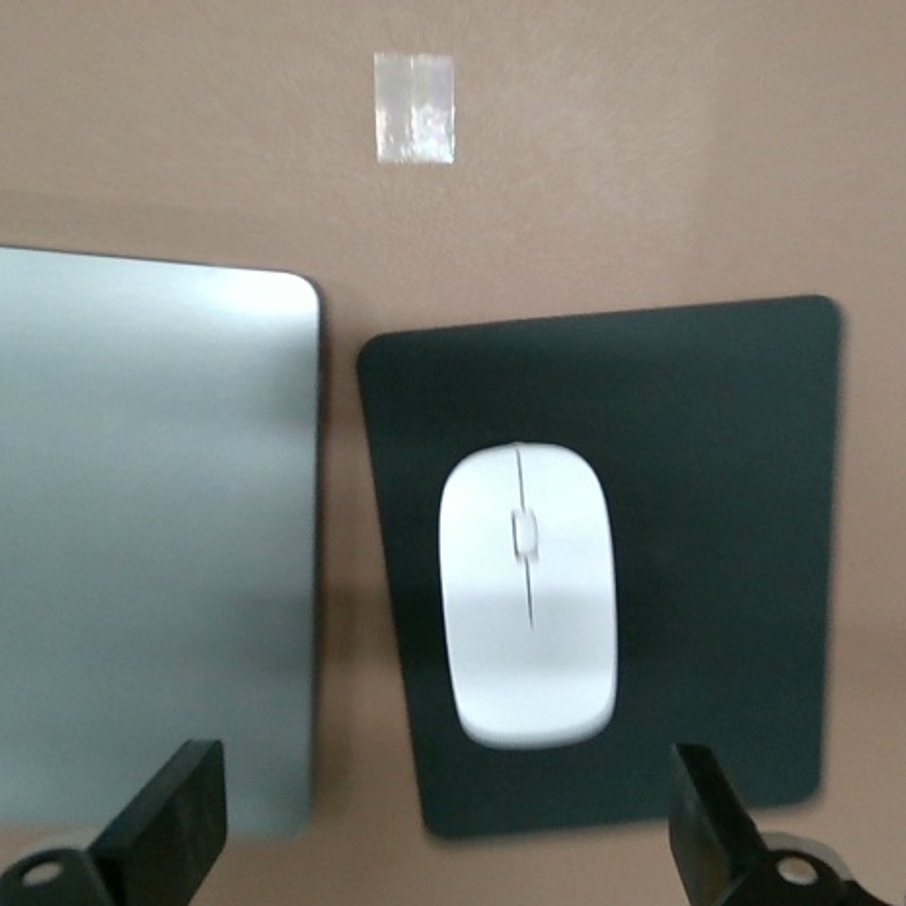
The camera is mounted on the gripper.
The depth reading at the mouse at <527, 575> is 27.0 centimeters.
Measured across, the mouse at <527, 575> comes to 6.2 centimeters.
